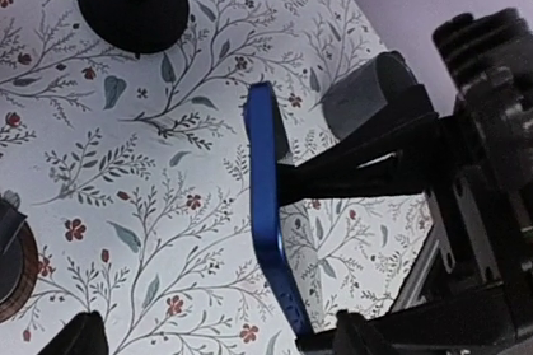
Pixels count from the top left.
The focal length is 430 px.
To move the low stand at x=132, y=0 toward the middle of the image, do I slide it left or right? Right
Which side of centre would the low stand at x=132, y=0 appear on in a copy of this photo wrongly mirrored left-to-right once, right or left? Right
